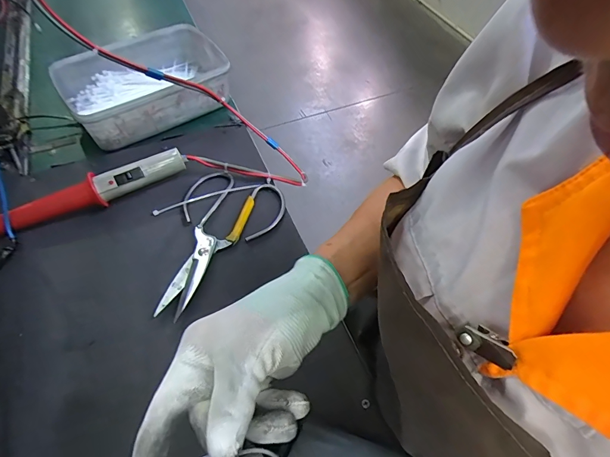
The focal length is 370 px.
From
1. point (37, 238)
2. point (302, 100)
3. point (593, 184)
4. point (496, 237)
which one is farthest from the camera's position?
point (302, 100)

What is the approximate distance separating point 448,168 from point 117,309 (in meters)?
0.354

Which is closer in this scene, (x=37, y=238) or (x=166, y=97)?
(x=37, y=238)

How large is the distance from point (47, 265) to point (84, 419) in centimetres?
18.4

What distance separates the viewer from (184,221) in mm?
448

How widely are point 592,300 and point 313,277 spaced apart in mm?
160

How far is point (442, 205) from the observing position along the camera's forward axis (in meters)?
0.211

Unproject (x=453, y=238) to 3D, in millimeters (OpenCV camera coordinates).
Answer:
(82, 6, 208)

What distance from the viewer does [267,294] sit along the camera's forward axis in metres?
0.259

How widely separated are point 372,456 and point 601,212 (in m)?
0.224

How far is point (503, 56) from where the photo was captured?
20.2 centimetres

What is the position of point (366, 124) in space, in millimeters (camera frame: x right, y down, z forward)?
(269, -461, 1653)

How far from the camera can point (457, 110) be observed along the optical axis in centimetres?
23.7

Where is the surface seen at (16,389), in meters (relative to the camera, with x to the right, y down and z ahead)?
(-0.257, 0.144, 0.334)

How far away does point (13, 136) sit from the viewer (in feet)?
1.670

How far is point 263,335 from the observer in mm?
229

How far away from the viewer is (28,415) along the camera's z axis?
12.72 inches

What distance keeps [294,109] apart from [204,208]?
132.1cm

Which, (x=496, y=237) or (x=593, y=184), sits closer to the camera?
(x=593, y=184)

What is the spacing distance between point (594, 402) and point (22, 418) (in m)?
0.405

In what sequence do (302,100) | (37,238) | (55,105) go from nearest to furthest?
(37,238), (55,105), (302,100)

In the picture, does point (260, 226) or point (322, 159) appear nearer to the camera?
point (260, 226)

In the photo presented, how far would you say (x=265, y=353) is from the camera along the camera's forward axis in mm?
226
